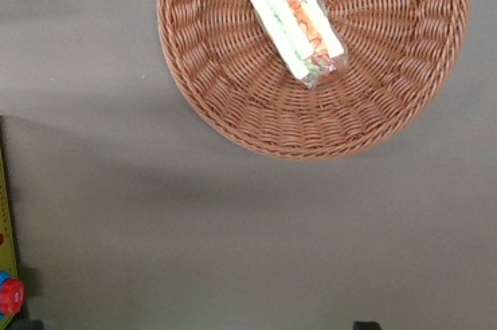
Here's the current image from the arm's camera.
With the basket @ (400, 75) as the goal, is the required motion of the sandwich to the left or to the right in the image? Right.
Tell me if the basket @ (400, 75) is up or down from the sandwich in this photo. Down.
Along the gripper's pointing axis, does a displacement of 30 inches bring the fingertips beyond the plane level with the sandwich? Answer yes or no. Yes.
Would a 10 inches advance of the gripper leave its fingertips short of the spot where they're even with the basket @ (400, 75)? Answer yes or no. Yes.
